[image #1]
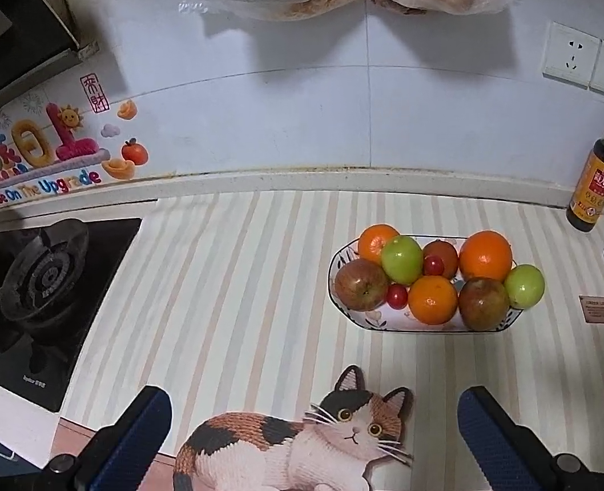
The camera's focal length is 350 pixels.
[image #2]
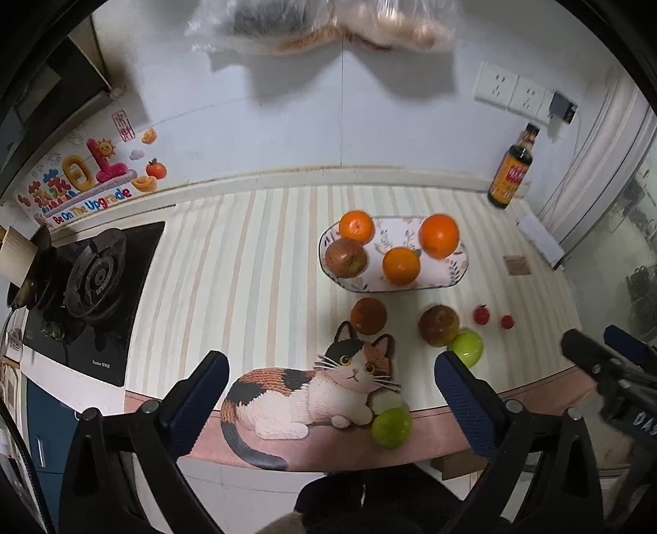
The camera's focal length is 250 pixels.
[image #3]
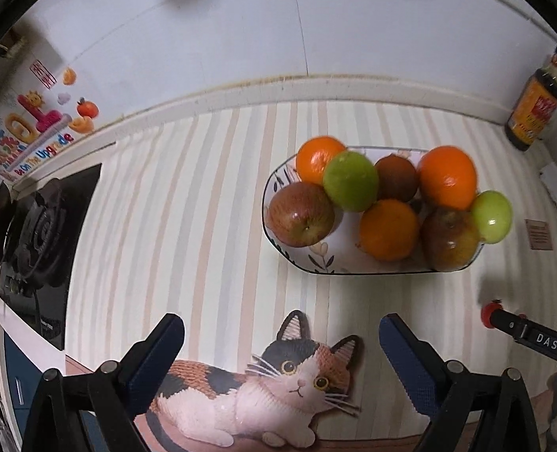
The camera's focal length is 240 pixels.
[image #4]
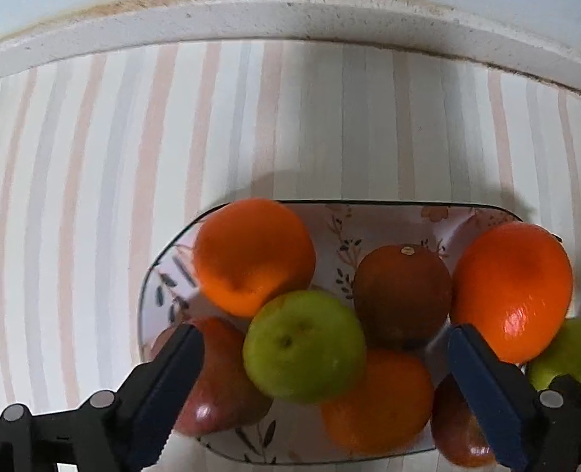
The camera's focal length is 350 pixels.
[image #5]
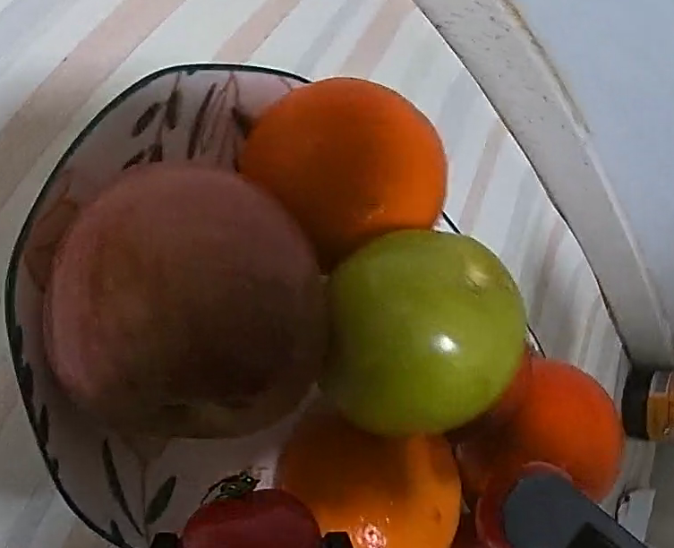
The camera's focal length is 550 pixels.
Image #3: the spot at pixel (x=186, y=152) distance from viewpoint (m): 0.367
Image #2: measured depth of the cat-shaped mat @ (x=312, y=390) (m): 0.343
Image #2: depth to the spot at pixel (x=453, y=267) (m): 0.425
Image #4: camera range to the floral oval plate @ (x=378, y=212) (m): 0.195
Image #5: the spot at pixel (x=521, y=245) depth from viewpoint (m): 0.326
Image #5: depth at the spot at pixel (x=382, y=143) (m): 0.154
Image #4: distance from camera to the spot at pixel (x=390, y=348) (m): 0.171
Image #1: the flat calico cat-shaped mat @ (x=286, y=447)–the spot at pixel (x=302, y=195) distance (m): 0.418
